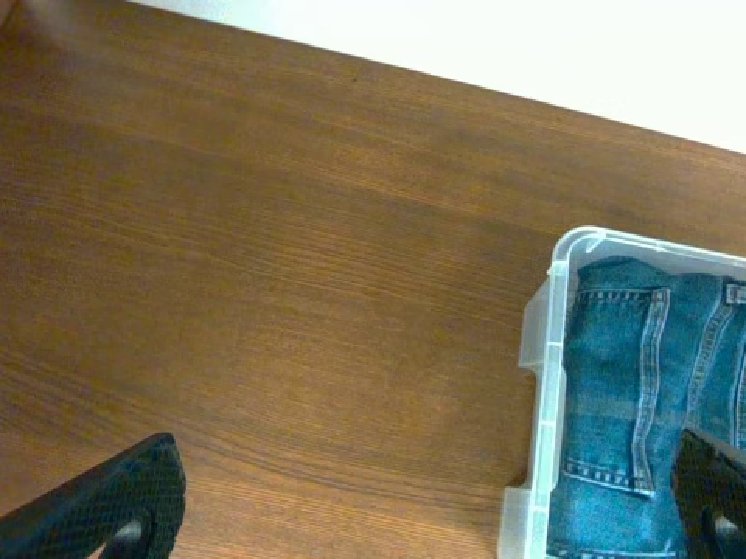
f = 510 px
- lateral move to align with the jeans at [690, 342] (centimeters; use signs: + is right): 18.5
- TCP approach distance the jeans at [690, 342] (centimeters): 23.3
